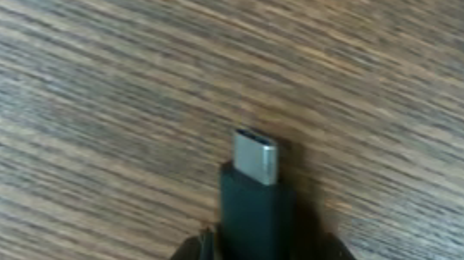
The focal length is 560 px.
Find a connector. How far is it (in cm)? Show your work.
Position in the image: (256, 197)
Opposite edges: (220, 247), (288, 250)
Apparent size = √((288 - 220)² + (250 - 247)²) = 68 px
Actual size ≈ 1.1 cm
Depth = focal length · actual size / apparent size = 560 · 1.1 / 68 = 9.1 cm
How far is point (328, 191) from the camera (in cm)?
9.1
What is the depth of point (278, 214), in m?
0.09
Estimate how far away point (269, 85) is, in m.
0.09
